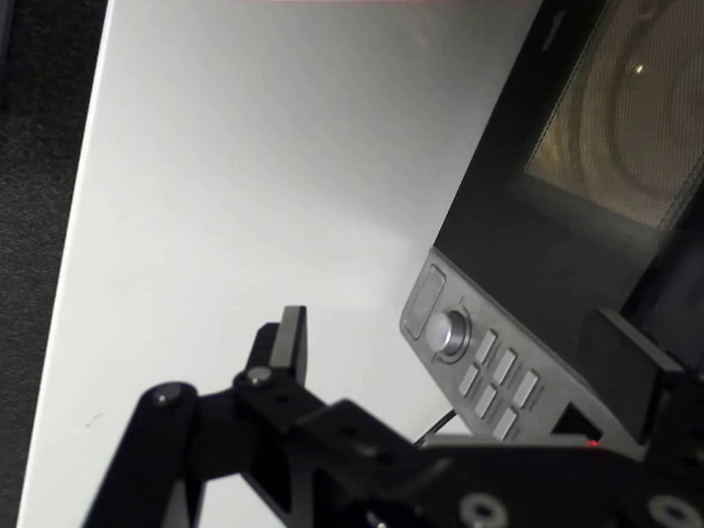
Prompt: Camera-to-control panel @ (505, 396) range?
Response: About 12.1 in

Prompt: What's the z-distance of the point at (393, 176) from the camera?
Response: About 15.6 in

Prompt: How much farther than the point at (669, 121) is the point at (45, 169) from the camera?
Response: About 35.4 in

Prompt: Give the 3D distance separating the point at (56, 98) and the control panel @ (505, 396).
Response: About 46.5 in

